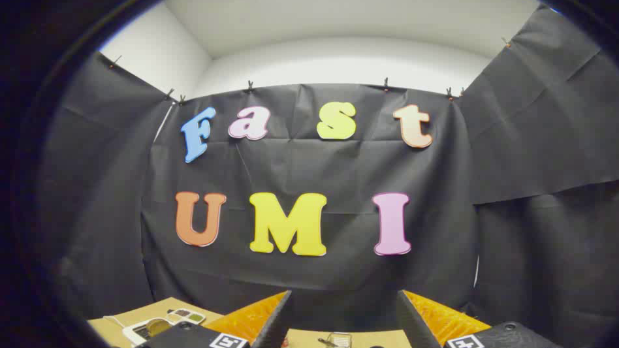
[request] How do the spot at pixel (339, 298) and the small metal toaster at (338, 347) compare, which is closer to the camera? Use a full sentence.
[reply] Between the spot at pixel (339, 298) and the small metal toaster at (338, 347), the one more in the foreground is the small metal toaster at (338, 347).
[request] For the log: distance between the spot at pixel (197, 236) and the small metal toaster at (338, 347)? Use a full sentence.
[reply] A string stretched from the spot at pixel (197, 236) to the small metal toaster at (338, 347) would measure 0.870 m.
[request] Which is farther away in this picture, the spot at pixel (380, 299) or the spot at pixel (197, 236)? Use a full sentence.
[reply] Of the two, the spot at pixel (380, 299) and the spot at pixel (197, 236), the farther is the spot at pixel (197, 236).
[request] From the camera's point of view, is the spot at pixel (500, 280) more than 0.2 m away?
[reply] Yes
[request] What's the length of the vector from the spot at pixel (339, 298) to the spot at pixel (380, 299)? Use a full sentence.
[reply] The 3D distance between the spot at pixel (339, 298) and the spot at pixel (380, 299) comes to 0.194 m.
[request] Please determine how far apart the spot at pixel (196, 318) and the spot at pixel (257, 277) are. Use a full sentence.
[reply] As the crow flies, the spot at pixel (196, 318) to the spot at pixel (257, 277) is 0.411 m.
